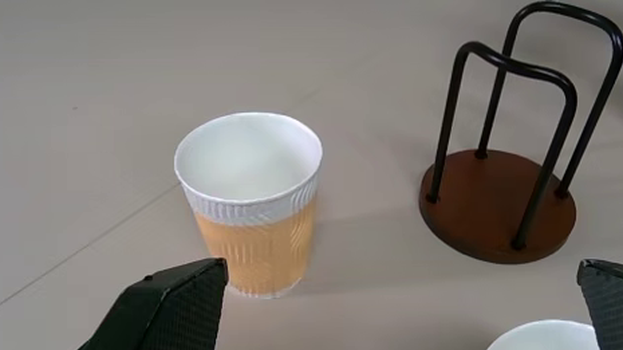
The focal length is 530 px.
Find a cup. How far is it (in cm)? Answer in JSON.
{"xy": [245, 166], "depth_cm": 29.2}
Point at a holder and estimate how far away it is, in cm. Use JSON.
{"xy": [487, 219], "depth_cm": 34.1}
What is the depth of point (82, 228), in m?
0.35
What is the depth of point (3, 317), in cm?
30.1
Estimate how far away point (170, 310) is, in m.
0.08
